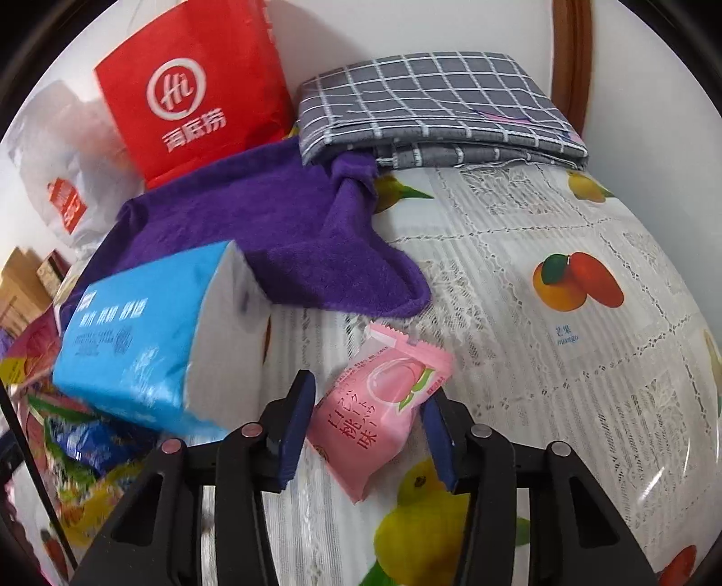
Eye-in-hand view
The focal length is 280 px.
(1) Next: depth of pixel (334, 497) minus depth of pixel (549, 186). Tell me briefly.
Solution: Approximately -12.1 cm.
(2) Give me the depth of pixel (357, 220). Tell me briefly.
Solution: Pixel (357, 220) sits about 15.9 cm away.
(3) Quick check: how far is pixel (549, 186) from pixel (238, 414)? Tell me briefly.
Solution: I get 32.2 cm.
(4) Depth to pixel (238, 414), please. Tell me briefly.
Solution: About 11.3 cm from the camera.
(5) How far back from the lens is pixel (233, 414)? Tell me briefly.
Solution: I'd estimate 10.9 cm.
